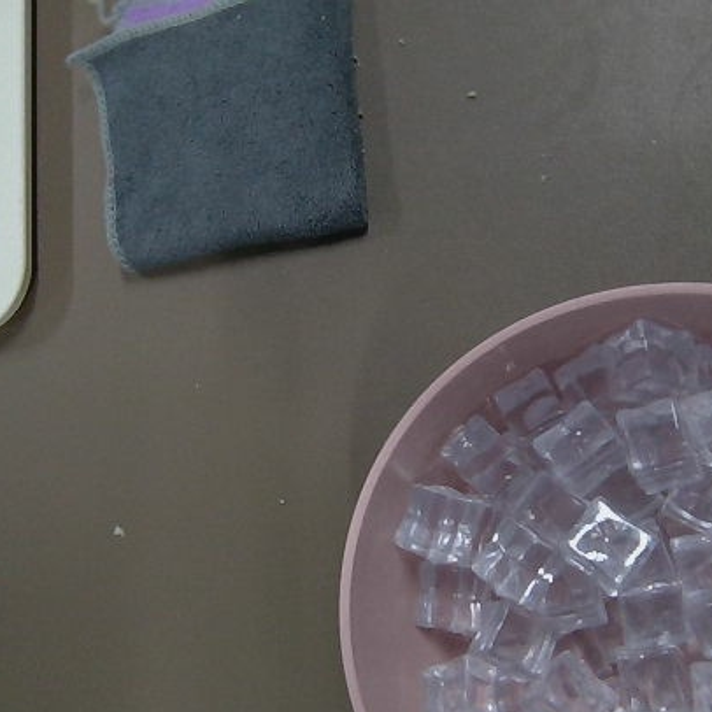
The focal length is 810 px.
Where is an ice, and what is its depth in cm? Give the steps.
Location: (446, 525)
Edge pixels: (408, 512), (481, 539)
Size in the image = sqrt((481 - 408)^2 + (539 - 512)^2) = 78 px
Actual size ≈ 2.9 cm
Distance from the camera = focal length * actual size / size in the image = 810 * 2.9 / 78 = 30.1 cm
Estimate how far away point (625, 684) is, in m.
0.28
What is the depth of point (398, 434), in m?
0.25
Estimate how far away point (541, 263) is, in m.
0.34
